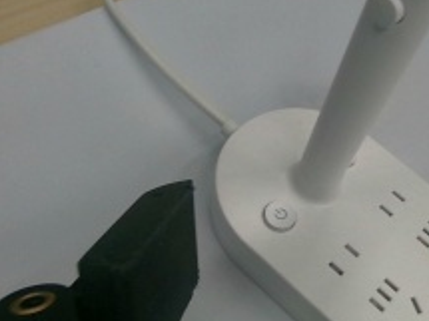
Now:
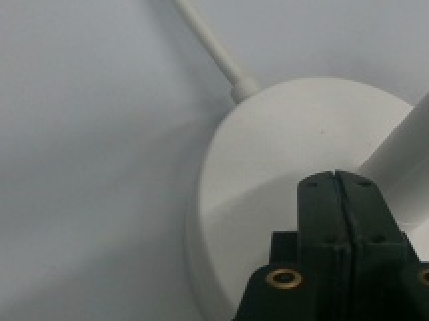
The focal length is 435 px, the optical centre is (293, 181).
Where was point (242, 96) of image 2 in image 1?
[228, 133]
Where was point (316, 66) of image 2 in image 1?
[271, 98]
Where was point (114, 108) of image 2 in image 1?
[152, 156]
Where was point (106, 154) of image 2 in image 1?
[156, 184]
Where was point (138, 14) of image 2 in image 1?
[150, 93]
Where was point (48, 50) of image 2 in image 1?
[104, 130]
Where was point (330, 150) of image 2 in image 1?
[284, 154]
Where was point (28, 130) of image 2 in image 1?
[109, 180]
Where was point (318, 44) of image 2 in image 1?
[269, 82]
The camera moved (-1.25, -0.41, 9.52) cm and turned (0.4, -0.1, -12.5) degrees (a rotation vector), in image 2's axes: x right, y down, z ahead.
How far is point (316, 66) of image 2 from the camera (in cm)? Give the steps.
Match in image 1: (271, 98)
Lens distortion: small
With the camera's turn undone = (271, 98) rotated by (-0.4, 0.1, 12.5) degrees = (290, 98)
Shift in y = 98 - 66 = 32 px
Pixels from centre = 98 - 181 = -83 px
Depth = (focal length · move down - pixels from centre · move ahead) / shift = (435 · (-0.41) - (-83) · 9.52) / 32 = (-178.35 - (-790.16)) / 32 = 611.81 / 32 = 19.1 cm
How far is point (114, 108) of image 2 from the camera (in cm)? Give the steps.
Match in image 1: (152, 156)
Lens distortion: small
With the camera's turn undone = (152, 156) rotated by (-0.4, 0.1, 12.5) degrees = (161, 129)
Shift in x = 161 - 114 = 47 px
Pixels from centre = 161 - 293 = -132 px
Depth = (focal length · move right - pixels from centre · move ahead) / shift = (435 · (-1.25) - (-132) · 9.52) / 47 = (-543.75 - (-1256.64)) / 47 = 712.89 / 47 = 15.2 cm
